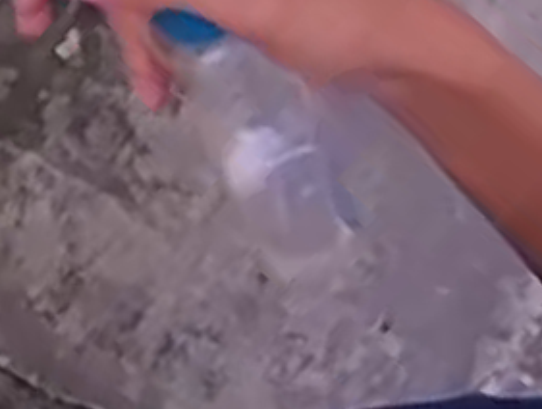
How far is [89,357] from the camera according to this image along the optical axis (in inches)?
58.27

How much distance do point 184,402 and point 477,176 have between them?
42.20 inches

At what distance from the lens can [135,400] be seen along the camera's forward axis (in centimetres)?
147.3

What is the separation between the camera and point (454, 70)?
41.5 centimetres

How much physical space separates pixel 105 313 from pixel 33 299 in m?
0.083

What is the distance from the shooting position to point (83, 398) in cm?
146.5

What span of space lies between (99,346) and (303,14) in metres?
1.141

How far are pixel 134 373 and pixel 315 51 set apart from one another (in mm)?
1129

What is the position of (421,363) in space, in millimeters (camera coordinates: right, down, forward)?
(169, 180, 1507)

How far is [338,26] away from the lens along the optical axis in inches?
15.43

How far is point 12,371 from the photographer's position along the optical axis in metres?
1.462

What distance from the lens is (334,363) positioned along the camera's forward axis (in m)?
1.512

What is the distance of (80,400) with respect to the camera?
146.5cm

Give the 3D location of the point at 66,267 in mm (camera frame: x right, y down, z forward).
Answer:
(-235, 72, 1513)

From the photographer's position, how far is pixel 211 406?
1483mm

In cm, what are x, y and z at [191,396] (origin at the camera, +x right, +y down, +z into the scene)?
(-8.9, 21.6, 148.3)
